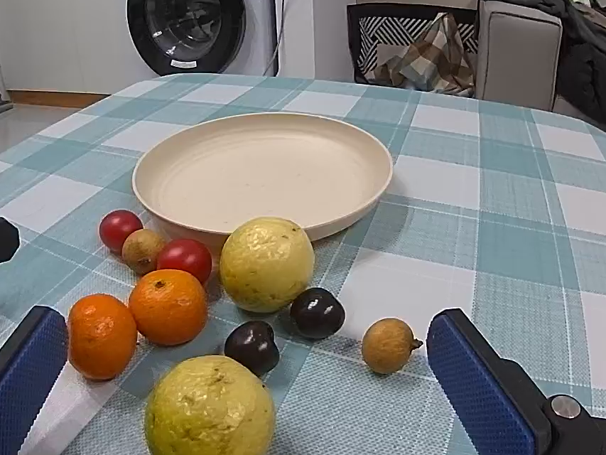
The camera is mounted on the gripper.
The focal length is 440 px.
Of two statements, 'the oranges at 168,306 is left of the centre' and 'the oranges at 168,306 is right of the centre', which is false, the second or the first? The second.
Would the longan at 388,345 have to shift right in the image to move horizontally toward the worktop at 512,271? Yes.
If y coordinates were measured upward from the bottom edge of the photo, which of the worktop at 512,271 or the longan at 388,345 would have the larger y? The worktop.
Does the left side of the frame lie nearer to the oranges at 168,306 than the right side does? Yes.
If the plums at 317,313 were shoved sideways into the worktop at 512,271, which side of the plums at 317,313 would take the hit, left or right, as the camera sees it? Right.
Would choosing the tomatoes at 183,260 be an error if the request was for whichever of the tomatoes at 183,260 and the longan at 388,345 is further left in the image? No.
